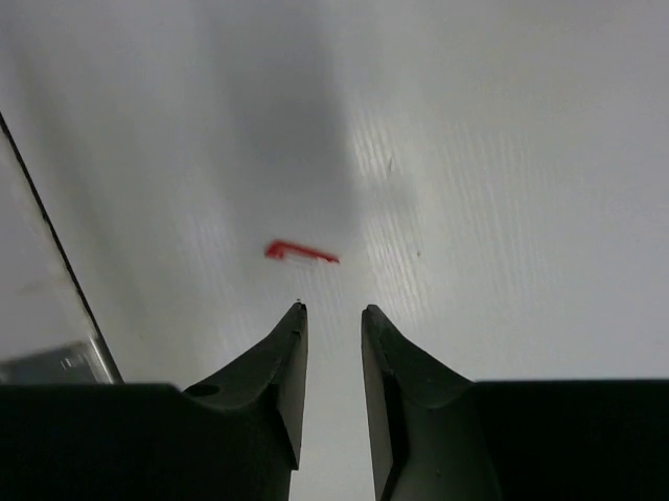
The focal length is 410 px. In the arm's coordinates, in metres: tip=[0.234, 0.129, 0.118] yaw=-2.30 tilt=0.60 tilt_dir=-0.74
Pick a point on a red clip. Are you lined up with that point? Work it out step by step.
Red clip: at (277, 249)
Where the gripper would land, going straight down: (334, 237)
Offset right in the picture ~ -0.039 m
Offset up in the picture ~ -0.008 m
Picture right, in the arm's axes = (cos(yaw), sin(yaw)) = (cos(-2.30), sin(-2.30)) = (-0.666, -0.746)
Picture up, in the arm's axes = (-sin(yaw), cos(yaw)) = (0.746, -0.666)
Move = offset right * picture right + offset up * picture up = -0.039 * (-0.666, -0.746) + (-0.008) * (0.746, -0.666) = (0.020, 0.034) m
Target = tip + move = (0.234, 0.129) + (0.020, 0.034) = (0.254, 0.163) m
Length of the move = sqrt(0.020**2 + 0.034**2) = 0.039 m
Lined up (within 0.02 m)? 0.039 >= 0.02, so no
